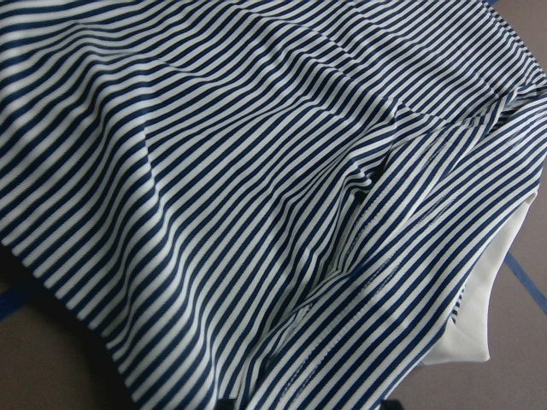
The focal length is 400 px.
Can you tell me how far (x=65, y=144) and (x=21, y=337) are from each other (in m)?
0.087

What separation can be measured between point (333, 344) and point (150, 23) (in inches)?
8.05

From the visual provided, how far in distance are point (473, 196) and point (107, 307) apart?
23.0 centimetres

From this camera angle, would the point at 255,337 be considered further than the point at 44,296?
Yes

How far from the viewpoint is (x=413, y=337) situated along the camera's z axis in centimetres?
20.5

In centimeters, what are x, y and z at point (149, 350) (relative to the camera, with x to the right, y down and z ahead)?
(-5.3, 6.2, 16.5)

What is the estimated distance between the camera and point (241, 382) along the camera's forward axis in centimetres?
18.5

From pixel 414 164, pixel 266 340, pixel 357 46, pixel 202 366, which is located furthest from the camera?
pixel 357 46

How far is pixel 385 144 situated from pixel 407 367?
0.423 ft

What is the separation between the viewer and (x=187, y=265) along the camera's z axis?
19.0cm

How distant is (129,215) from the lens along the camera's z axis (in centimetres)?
17.5

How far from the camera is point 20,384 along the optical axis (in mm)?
160

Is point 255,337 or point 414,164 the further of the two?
point 414,164

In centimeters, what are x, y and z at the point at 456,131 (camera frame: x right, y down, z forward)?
(12.7, -5.1, 27.5)

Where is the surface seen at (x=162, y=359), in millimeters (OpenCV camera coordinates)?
(-47, 65, 165)

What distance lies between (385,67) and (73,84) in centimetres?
21.0

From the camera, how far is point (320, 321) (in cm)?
20.3

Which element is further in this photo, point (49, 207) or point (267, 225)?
point (267, 225)

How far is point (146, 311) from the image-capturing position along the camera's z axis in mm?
168

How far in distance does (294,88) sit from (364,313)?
0.464 feet

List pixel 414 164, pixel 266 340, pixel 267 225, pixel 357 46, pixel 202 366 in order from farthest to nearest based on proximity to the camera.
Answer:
pixel 357 46
pixel 414 164
pixel 267 225
pixel 266 340
pixel 202 366

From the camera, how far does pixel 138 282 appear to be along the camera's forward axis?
169 millimetres

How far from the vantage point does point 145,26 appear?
22.6 cm
